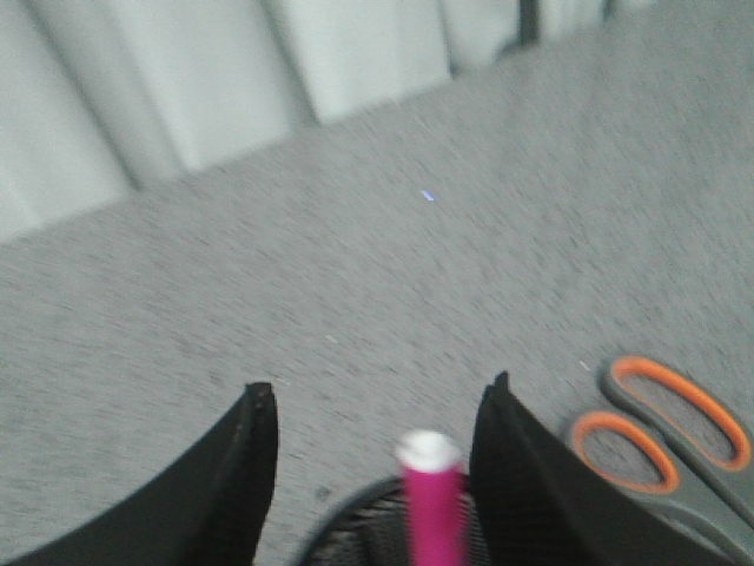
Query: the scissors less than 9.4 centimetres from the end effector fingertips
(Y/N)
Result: N.
